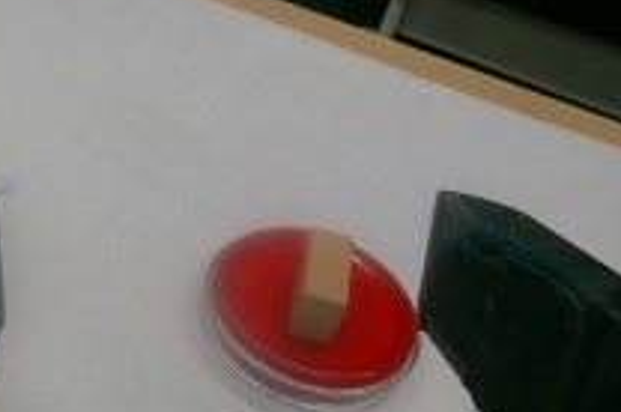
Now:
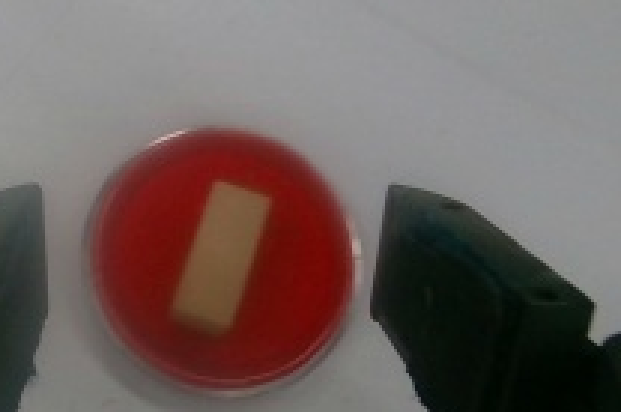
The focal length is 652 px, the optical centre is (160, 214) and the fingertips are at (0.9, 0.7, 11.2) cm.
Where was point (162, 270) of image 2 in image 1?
[277, 298]
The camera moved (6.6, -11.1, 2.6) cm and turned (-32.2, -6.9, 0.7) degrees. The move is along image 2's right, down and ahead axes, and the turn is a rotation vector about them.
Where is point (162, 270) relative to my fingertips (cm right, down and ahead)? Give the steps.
Match in image 1: (277, 298)
Lens distortion: small
Corrected for the turn = (277, 298) rotated by (32.2, 6.9, -0.7) degrees = (377, -94)
Shift in y = -94 - 270 = -364 px
Pixels from centre = -94 - 214 = -308 px
Depth = (focal length * move down - pixels from centre * move ahead) / shift = (652 * (-11.1) - (-308) * 2.6) / (-364) = (-7237.2 - (-800.8)) / (-364) = -6436.4 / (-364) = 17.7 cm
Right of the camera = (x - centre x) * depth / focal length = (162 - 160) * 17.7 / 652 = 0.1 cm
Down from the camera = (y - centre y) * depth / focal length = (270 - 214) * 17.7 / 652 = 1.5 cm
From the fingertips = (right, down, depth) - fingertips = (0.1, 1.5, 17.7) - (0.9, 0.7, 11.2) = (-0.8, 0.8, 6.5) cm
Between the fingers? no
